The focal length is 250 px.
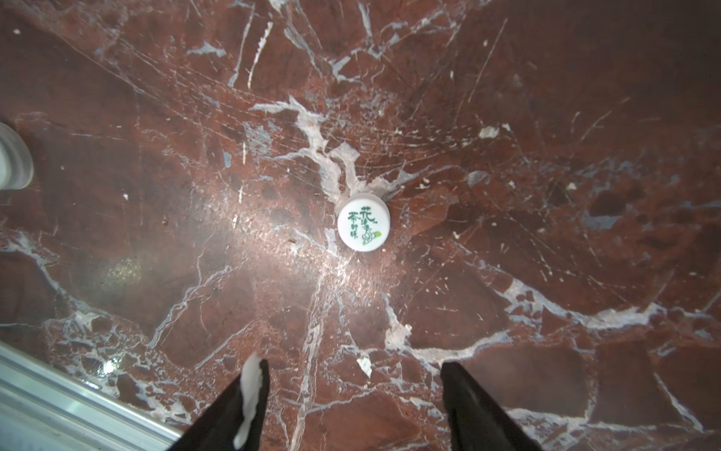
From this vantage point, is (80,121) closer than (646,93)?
No

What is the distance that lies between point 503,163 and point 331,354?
15.9 cm

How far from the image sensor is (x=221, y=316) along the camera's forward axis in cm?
18.5

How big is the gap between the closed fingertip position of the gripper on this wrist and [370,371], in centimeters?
10.0

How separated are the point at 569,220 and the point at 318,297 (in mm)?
153

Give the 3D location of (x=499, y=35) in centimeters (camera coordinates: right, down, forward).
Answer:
(6.9, -8.4, 11.9)

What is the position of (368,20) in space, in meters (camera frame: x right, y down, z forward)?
(0.008, -0.094, 0.123)

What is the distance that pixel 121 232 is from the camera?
17.4 cm

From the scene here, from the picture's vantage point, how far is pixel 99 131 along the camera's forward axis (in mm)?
156

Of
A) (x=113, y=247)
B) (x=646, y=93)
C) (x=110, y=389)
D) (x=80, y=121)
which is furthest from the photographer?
(x=110, y=389)

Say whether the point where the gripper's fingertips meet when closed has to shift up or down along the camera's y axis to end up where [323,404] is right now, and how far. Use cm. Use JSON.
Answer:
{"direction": "down", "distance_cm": 7.9}

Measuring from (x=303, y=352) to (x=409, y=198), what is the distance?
12.8 centimetres

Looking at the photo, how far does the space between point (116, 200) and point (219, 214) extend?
72 mm

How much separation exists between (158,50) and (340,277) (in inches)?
6.21

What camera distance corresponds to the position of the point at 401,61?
12.7 cm

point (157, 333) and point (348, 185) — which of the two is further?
point (157, 333)

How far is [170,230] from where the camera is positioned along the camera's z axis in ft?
0.56

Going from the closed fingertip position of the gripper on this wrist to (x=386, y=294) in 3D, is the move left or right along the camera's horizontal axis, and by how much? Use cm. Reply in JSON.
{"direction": "right", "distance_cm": 2.2}

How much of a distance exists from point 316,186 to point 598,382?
21.8 centimetres

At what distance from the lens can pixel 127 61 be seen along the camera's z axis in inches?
5.58

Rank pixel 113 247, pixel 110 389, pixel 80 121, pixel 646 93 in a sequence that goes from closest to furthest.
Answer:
pixel 646 93 < pixel 80 121 < pixel 113 247 < pixel 110 389

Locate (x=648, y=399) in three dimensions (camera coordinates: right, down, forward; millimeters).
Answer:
(193, 105, 165)

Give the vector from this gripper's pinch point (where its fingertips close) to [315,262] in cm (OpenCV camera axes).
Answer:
(-2.5, -2.9, 6.9)

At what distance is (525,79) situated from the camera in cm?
12.3

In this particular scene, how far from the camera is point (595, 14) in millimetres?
113

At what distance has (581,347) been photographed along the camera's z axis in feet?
0.52

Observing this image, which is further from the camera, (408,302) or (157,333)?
(157,333)
